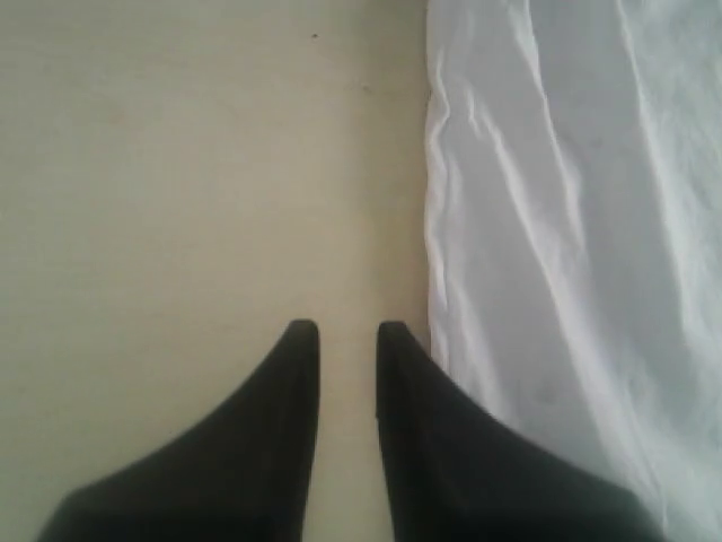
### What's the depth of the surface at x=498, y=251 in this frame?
approximately 20.6 centimeters

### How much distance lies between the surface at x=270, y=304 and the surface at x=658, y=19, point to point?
approximately 21.6 centimeters

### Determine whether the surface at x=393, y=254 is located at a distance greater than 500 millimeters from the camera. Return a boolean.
false

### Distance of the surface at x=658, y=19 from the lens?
approximately 25.3 centimeters

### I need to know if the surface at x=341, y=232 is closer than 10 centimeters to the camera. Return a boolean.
false

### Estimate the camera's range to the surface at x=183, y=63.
approximately 18.3 centimeters

